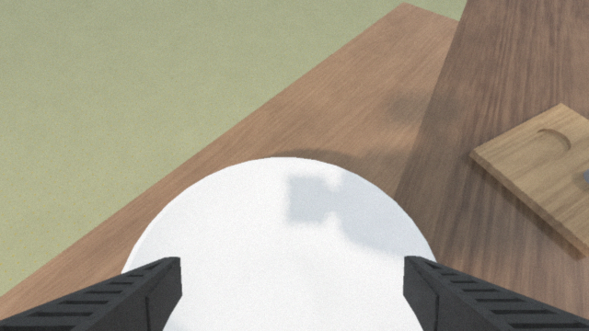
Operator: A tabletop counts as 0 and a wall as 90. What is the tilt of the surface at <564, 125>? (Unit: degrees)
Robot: 0
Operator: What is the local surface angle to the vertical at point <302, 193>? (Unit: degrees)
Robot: 42
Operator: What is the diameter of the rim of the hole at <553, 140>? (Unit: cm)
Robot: 3.0
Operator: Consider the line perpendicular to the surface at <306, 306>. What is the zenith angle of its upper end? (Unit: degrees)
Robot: 0
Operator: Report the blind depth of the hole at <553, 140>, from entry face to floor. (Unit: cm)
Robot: 0.4
